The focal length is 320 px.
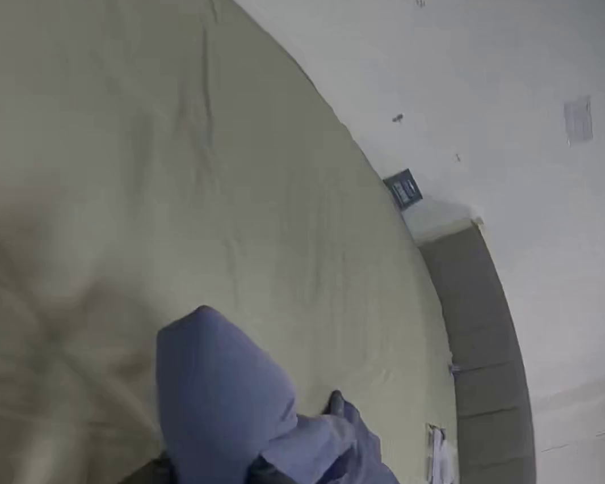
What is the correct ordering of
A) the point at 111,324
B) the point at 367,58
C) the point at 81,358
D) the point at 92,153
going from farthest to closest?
the point at 367,58, the point at 92,153, the point at 111,324, the point at 81,358

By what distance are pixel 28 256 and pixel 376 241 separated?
0.685 m

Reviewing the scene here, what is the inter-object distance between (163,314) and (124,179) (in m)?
0.096

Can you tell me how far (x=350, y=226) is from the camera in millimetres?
592

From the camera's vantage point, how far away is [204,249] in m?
0.234

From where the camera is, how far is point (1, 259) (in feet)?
0.354

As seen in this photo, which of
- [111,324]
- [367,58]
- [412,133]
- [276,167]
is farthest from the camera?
[412,133]

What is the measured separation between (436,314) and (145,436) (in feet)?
3.743

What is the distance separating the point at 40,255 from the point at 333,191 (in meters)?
0.512

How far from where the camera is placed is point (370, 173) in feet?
3.580

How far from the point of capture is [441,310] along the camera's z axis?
3.861 feet

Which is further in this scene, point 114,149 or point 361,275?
point 361,275

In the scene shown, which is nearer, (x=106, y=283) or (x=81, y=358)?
(x=81, y=358)

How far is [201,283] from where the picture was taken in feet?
0.715

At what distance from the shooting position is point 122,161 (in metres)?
0.198

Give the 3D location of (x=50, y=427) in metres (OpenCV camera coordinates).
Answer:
(-0.112, 0.082, 0.096)

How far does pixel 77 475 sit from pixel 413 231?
1587 millimetres

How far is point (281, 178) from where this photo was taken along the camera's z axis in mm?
410

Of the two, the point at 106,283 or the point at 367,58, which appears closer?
the point at 106,283

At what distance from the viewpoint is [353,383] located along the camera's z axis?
0.377 m

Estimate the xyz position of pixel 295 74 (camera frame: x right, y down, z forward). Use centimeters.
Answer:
(0.5, -47.2, 85.0)

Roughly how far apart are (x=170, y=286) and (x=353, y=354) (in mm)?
286

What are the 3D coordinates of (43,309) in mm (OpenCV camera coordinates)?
(-124, 28, 118)
